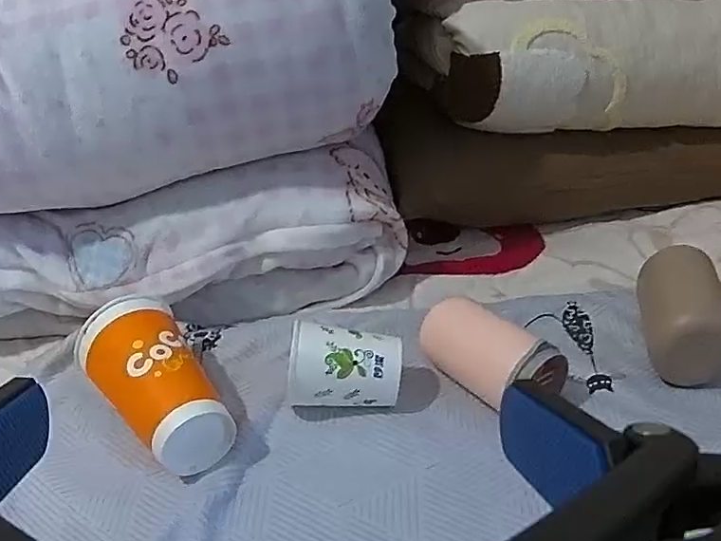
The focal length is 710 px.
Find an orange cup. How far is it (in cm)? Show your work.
Location: (134, 355)
Opposite edges: (121, 416), (194, 355)
Apparent size = √((194 - 121)² + (416 - 355)²) = 95 px
Physical size ≈ 7.0 cm
Depth = focal length · physical size / apparent size = 710 · 7.0 / 95 = 52.3 cm
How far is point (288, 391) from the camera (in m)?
0.504
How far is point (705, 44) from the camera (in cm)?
64.4
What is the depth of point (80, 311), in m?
0.646
